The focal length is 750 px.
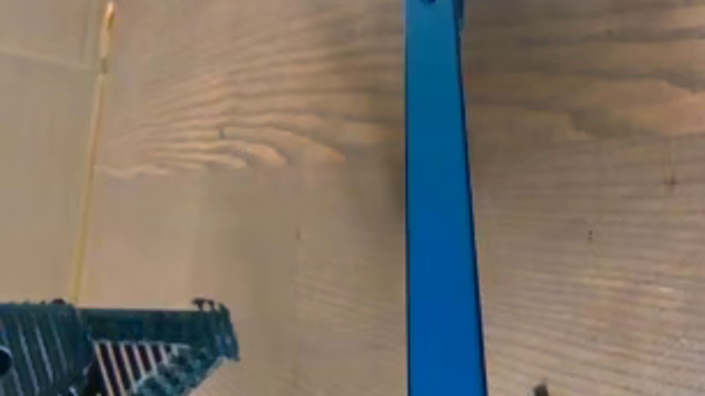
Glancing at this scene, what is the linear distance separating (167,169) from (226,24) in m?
0.151

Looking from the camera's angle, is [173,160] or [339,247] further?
[173,160]

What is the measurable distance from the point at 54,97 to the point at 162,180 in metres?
0.288

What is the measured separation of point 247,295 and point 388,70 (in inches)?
7.77

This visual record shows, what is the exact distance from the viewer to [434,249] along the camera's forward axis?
0.086 meters

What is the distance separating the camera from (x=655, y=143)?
24.7cm

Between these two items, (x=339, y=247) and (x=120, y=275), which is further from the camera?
(x=120, y=275)

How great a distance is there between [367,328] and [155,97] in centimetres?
44.5

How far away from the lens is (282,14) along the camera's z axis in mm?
521

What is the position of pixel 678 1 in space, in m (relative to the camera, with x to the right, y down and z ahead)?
(0.111, -0.067, 0.247)

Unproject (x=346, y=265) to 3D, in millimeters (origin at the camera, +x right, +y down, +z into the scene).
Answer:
(-2, 37, 408)

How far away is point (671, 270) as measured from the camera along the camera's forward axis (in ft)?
0.770

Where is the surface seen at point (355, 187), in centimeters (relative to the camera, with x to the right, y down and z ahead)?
(0.3, -0.5, 40.9)

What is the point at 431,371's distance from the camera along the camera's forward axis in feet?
0.251

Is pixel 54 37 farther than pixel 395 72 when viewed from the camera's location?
Yes

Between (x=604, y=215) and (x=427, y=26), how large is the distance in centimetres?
17.5

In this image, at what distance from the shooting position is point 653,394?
233mm

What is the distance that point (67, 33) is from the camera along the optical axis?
0.911 metres

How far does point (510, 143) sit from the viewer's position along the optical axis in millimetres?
309

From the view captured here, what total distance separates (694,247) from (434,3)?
0.158 metres

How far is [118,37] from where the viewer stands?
0.900m

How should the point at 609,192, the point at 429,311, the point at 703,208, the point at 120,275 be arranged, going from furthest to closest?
the point at 120,275 > the point at 609,192 > the point at 703,208 > the point at 429,311

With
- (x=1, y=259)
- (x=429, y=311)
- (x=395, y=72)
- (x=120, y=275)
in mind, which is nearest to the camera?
(x=429, y=311)
